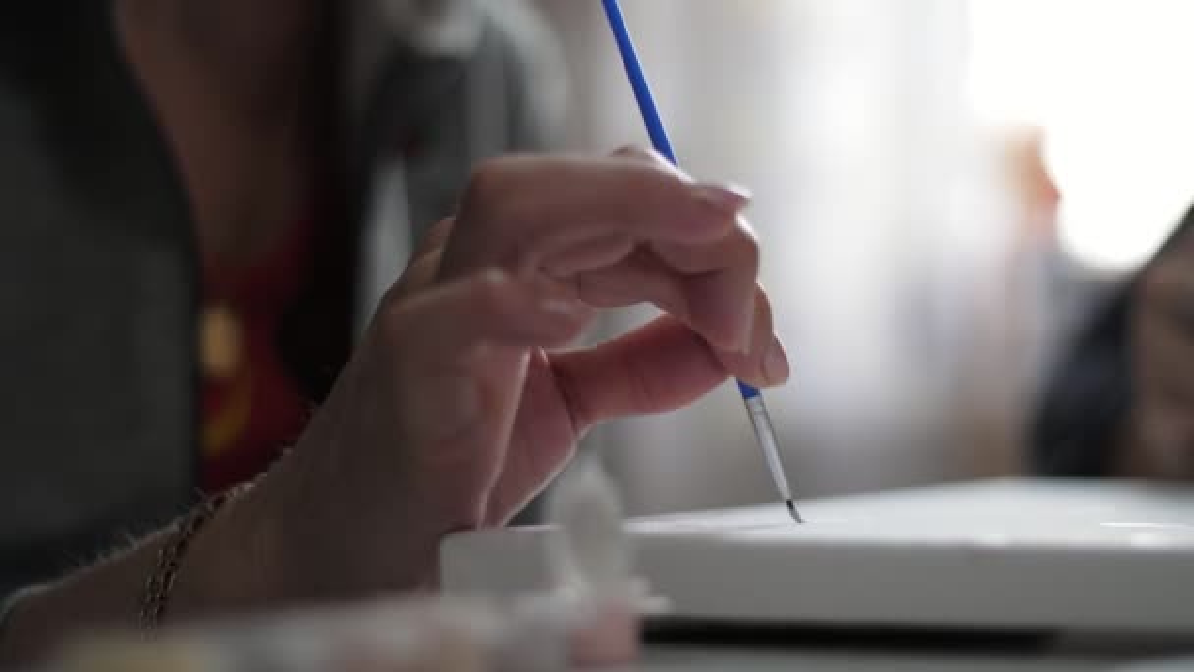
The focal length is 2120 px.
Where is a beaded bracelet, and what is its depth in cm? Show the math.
Pixel: (175, 557)
Edge pixels: (140, 623), (244, 484)
Size in the image = sqrt((244 - 140)**2 + (623 - 484)**2) = 174 px
Actual size ~ 5.5 cm
Distance = focal length * actual size / size in the image = 2120 * 5.5 / 174 = 67.0 cm
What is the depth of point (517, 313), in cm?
52.6
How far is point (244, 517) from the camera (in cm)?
65.4
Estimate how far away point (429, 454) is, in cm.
58.5
